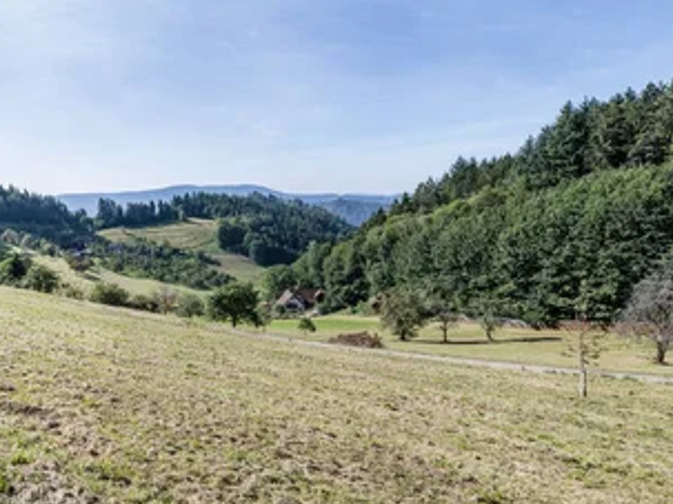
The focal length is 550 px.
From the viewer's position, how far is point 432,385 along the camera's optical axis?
77.3ft

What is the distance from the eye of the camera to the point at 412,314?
74545mm

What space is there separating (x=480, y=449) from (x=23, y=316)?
21.8 metres

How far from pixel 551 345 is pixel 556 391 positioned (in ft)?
147

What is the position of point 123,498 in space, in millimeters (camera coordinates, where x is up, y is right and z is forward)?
(-3383, -2900, 7458)

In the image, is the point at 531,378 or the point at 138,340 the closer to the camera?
the point at 138,340

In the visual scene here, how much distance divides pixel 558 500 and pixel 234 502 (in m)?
6.26

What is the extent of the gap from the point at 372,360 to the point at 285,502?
25687 millimetres

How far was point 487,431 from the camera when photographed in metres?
15.3

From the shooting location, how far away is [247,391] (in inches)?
651

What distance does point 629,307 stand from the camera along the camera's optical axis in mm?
50387

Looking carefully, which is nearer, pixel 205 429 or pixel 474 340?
pixel 205 429

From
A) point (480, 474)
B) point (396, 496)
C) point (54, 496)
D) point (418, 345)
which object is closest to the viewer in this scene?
point (54, 496)

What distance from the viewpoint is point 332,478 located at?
9.65m

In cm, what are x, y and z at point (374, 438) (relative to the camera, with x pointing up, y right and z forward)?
(-453, 93, 1305)

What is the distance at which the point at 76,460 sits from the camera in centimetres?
844

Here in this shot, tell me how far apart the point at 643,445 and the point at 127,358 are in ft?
54.6

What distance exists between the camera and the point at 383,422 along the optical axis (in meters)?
14.9

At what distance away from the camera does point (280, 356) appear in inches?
1119

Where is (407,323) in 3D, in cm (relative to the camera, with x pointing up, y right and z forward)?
(-992, 983, 7464)

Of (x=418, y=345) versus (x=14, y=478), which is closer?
(x=14, y=478)

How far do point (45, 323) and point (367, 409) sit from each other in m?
16.2

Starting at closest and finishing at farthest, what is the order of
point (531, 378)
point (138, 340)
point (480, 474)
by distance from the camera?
point (480, 474) → point (138, 340) → point (531, 378)
